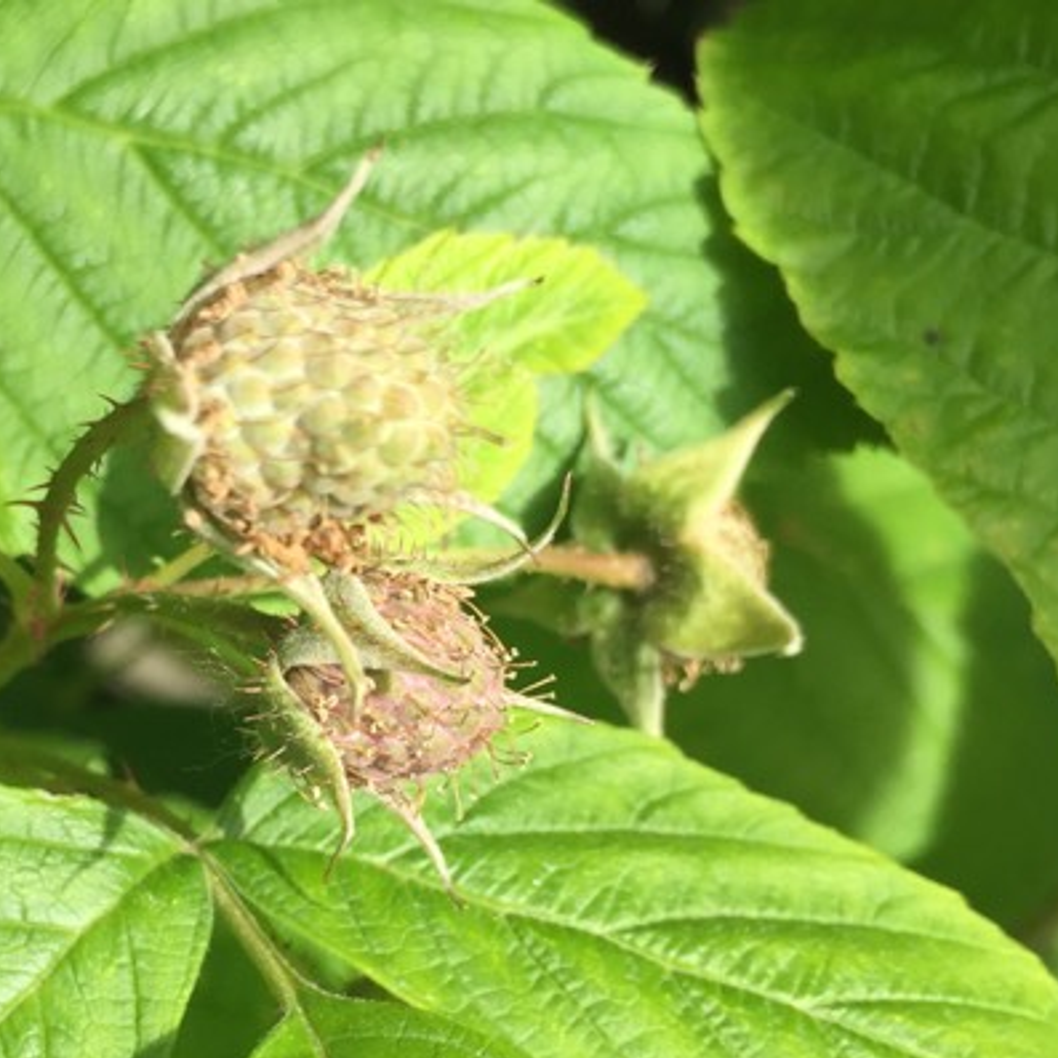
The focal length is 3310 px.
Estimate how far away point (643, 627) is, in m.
0.183
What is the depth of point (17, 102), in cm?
18.0
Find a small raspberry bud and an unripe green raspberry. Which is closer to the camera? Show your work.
Small raspberry bud: at (683, 563), depth ≈ 18.1 cm
Unripe green raspberry: at (307, 411), depth ≈ 14.7 cm
Depths: 14.7 < 18.1
Closer: unripe green raspberry
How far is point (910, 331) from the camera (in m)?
0.188
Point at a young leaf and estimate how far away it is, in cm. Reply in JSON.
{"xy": [739, 995], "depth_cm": 16.7}
